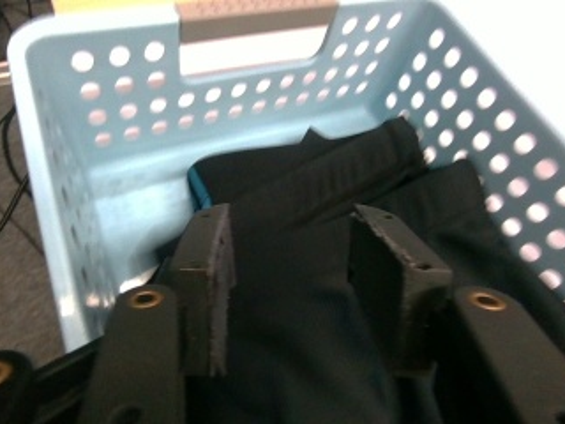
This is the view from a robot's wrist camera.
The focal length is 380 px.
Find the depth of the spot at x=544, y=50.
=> 38.3 cm from the camera.
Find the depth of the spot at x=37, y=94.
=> 13.3 cm from the camera.
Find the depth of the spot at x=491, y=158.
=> 20.4 cm from the camera.
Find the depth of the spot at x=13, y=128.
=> 97.9 cm from the camera.
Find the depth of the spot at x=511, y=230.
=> 20.4 cm from the camera.
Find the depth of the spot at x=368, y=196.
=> 20.3 cm from the camera.
